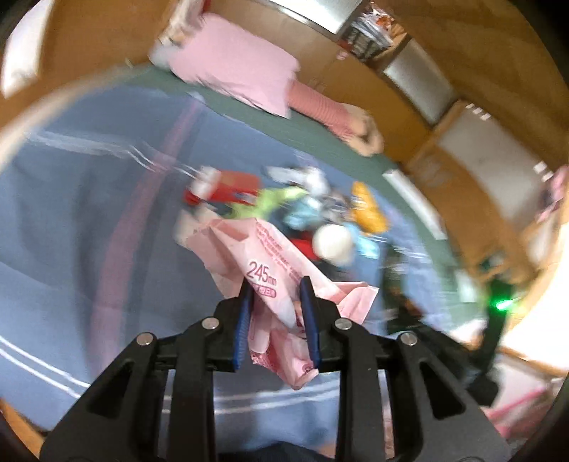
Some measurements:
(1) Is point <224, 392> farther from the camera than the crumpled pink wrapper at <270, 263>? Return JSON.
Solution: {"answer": true}
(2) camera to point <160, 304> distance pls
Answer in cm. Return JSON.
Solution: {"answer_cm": 18}
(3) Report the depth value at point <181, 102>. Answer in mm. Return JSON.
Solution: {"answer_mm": 430}
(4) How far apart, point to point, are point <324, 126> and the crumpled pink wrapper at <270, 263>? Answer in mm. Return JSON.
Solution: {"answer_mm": 1095}
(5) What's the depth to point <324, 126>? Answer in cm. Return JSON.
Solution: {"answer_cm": 103}
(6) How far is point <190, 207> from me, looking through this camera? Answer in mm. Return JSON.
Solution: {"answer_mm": 280}
